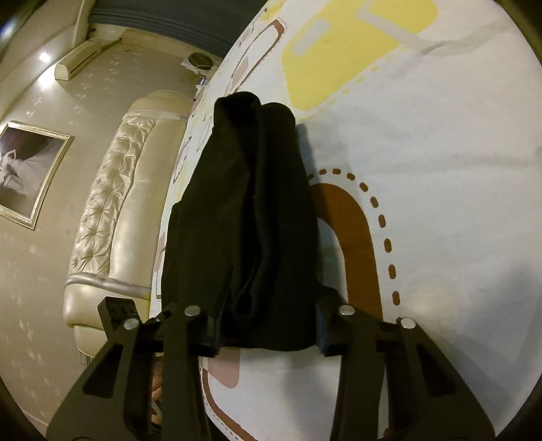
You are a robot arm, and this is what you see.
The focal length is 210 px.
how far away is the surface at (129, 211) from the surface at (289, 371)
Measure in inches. 49.9 inches
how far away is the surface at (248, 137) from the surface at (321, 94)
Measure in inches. 3.2 inches
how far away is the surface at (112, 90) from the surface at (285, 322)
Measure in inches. 102.4 inches
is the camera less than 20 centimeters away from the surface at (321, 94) yes
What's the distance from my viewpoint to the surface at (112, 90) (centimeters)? 142.8 centimeters
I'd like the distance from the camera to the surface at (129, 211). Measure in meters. 1.035 meters
